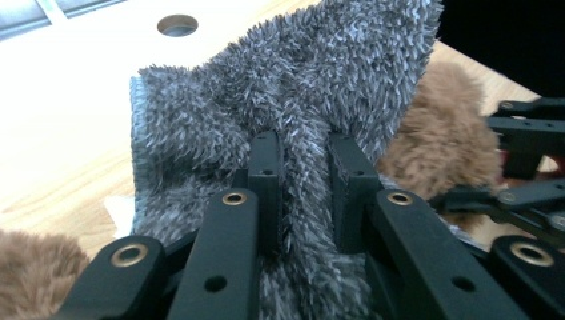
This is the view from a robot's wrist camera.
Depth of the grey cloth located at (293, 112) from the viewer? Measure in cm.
It's 11.0 centimeters away.
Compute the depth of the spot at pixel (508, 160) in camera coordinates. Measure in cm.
19.3 centimeters from the camera.
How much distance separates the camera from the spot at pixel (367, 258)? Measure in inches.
Its depth is about 3.1 inches.
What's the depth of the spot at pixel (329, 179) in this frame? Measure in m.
About 0.096 meters.
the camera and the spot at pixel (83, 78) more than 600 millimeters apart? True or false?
false
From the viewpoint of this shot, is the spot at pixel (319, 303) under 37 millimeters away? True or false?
false
